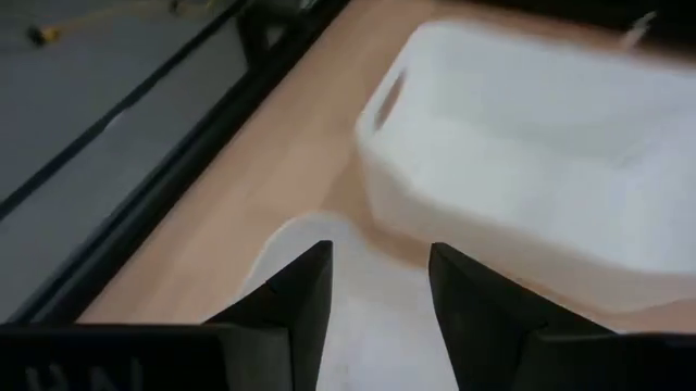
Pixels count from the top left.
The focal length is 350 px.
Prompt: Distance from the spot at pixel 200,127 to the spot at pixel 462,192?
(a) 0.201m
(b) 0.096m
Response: a

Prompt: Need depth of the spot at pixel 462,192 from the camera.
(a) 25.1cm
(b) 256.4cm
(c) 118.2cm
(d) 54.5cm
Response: a

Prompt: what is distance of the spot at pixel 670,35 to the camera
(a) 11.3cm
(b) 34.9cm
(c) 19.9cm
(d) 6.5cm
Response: b

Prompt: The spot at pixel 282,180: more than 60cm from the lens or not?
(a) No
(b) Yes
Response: a

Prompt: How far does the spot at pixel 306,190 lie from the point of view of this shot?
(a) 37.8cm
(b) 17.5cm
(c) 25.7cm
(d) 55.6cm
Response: c

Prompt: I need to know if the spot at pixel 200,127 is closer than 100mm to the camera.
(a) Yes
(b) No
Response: b

